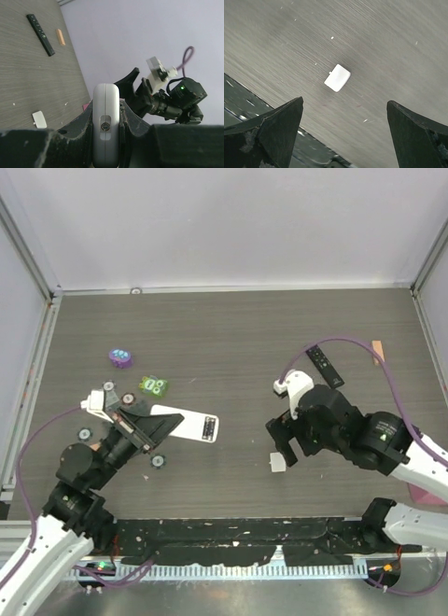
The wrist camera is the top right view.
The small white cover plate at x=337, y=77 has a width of 4.0 cm.
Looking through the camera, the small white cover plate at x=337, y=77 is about 31.0 cm away.
